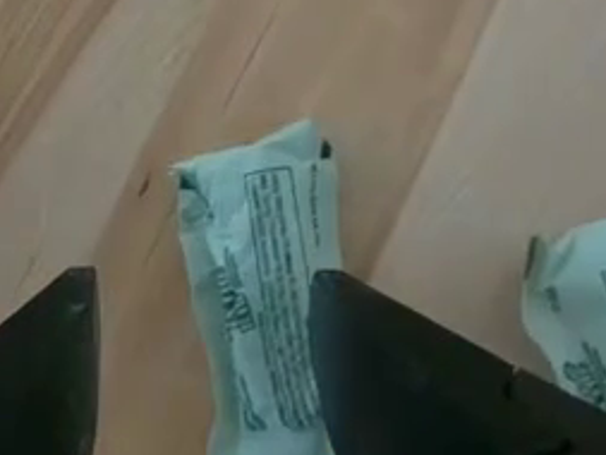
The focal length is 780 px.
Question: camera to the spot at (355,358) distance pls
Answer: Approximately 93 millimeters

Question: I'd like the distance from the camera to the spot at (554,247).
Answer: Approximately 135 millimeters

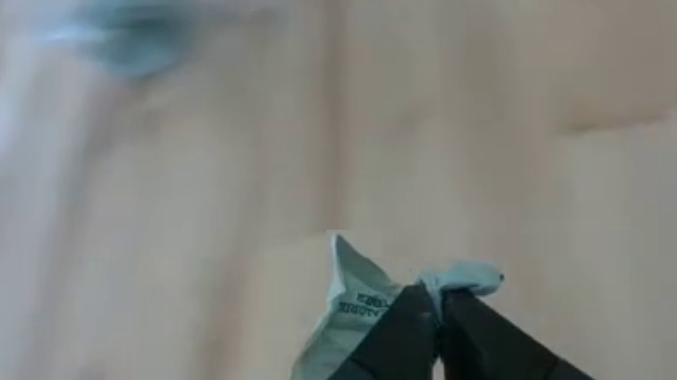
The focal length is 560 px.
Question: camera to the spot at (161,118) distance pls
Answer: Approximately 310 millimeters

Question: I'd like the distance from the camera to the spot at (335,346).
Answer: Approximately 117 millimeters

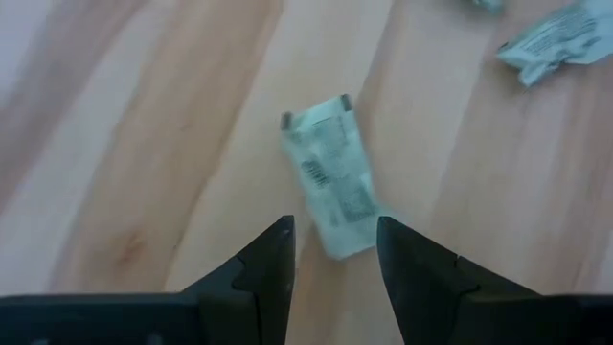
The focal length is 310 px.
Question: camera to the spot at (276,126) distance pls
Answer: Approximately 126 millimeters

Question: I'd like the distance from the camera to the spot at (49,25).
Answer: Approximately 123 millimeters

